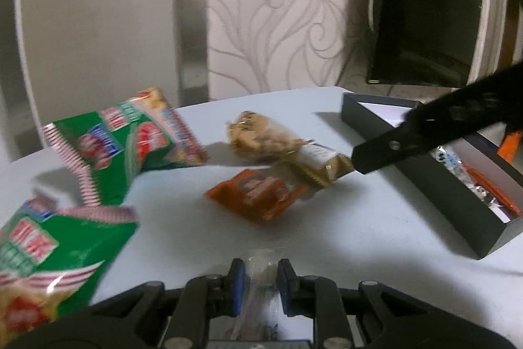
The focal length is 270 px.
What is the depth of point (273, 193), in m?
0.21
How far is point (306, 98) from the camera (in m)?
0.47
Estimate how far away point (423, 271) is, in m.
0.18
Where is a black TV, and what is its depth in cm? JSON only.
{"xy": [427, 24], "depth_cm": 63.7}
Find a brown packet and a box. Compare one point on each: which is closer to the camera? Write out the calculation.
Brown packet: pixel (257, 137), depth ≈ 25.6 cm
Box: pixel (486, 231), depth ≈ 17.4 cm
Depths: 17.4 < 25.6
Closer to the camera: box
